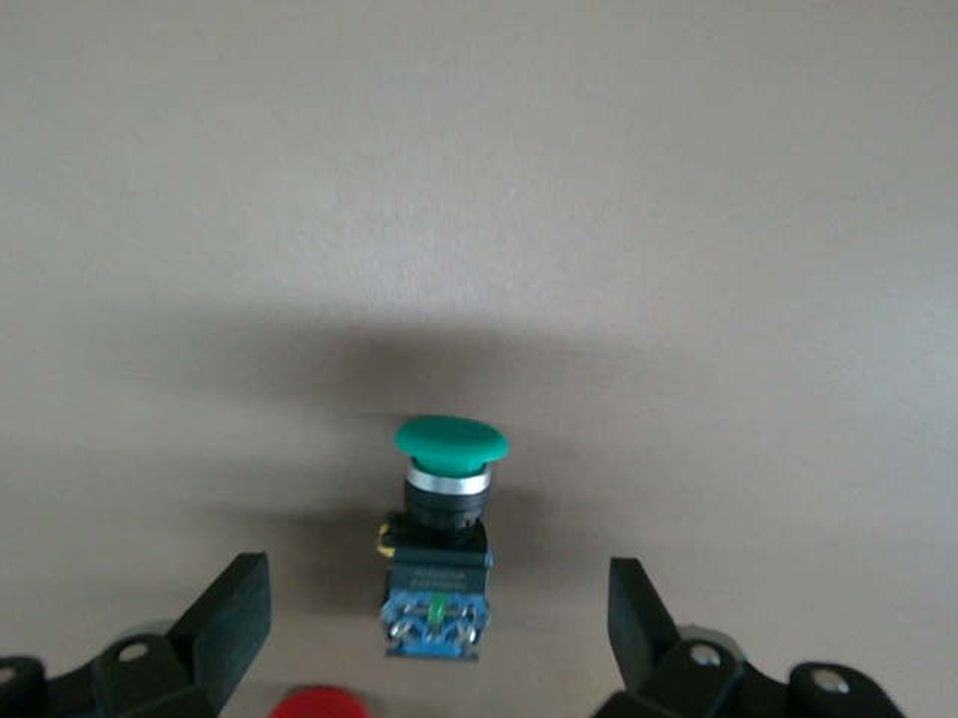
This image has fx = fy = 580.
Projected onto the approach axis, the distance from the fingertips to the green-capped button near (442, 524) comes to 0.028 meters.
